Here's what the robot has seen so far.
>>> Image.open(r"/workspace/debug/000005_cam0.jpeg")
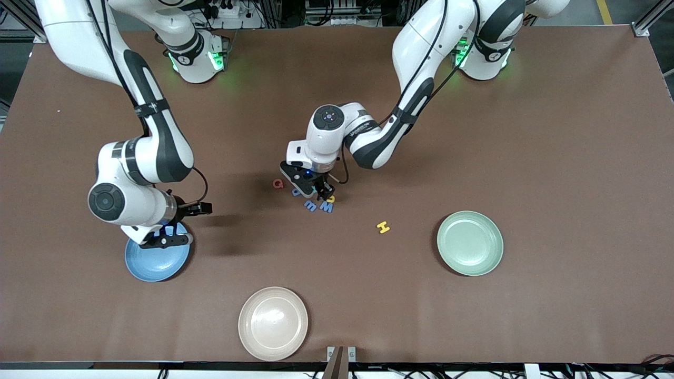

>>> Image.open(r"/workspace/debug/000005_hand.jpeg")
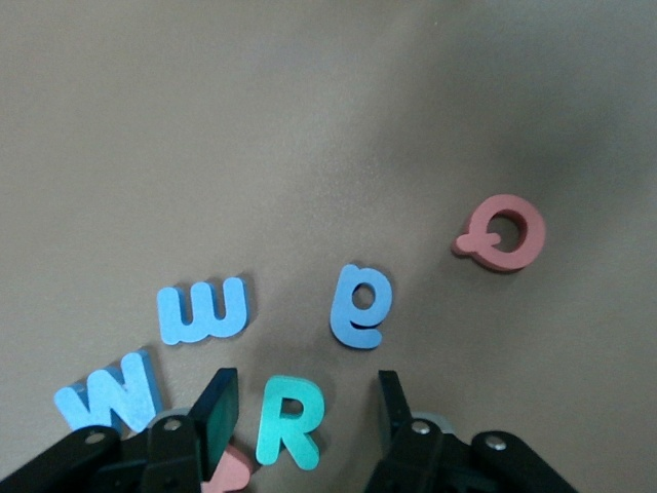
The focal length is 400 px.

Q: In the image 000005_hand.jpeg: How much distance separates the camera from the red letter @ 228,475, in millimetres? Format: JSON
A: {"answer_mm": 157}
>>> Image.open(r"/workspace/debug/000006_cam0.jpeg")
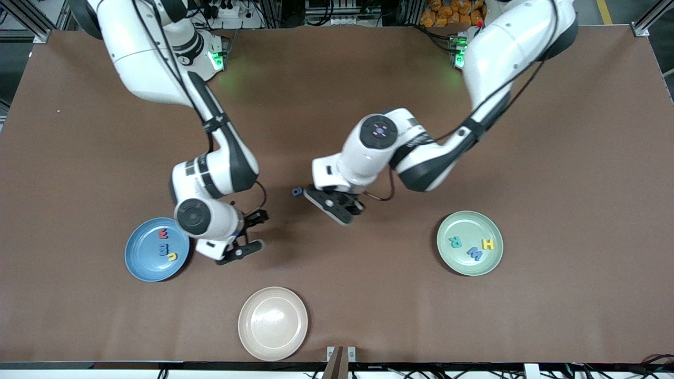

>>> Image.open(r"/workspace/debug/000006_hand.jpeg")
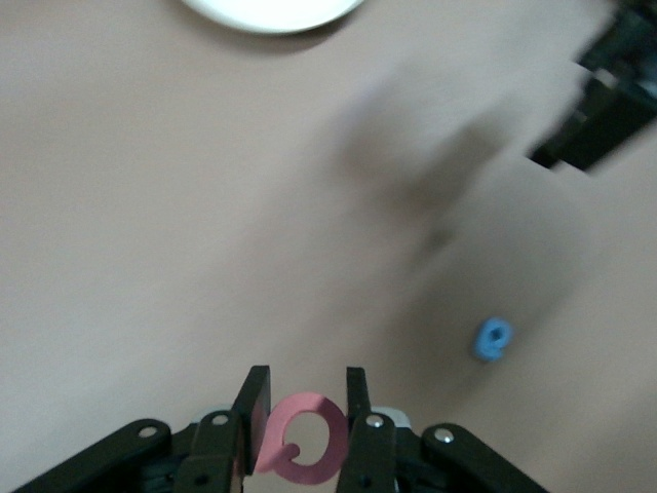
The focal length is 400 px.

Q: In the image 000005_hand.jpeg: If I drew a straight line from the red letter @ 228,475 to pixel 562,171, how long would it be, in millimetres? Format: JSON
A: {"answer_mm": 193}
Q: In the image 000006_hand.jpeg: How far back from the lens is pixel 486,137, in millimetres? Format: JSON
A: {"answer_mm": 368}
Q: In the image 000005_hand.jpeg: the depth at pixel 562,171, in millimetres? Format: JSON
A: {"answer_mm": 179}
